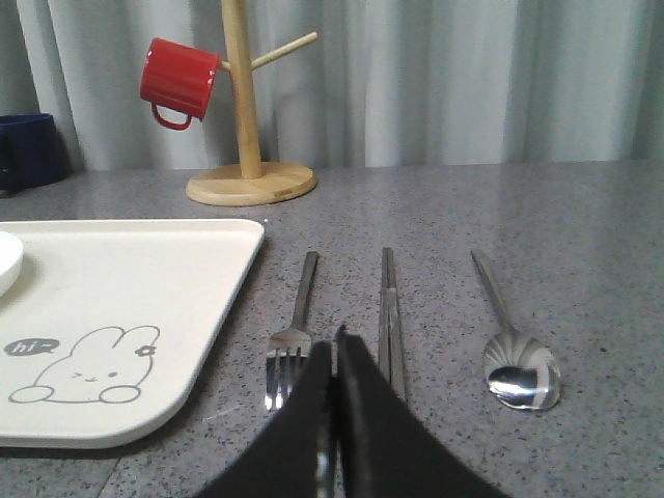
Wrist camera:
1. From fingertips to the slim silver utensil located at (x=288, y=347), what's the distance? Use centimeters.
16.1 cm
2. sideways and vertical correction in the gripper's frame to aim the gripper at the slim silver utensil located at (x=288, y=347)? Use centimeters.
left: 2.5 cm; down: 8.0 cm
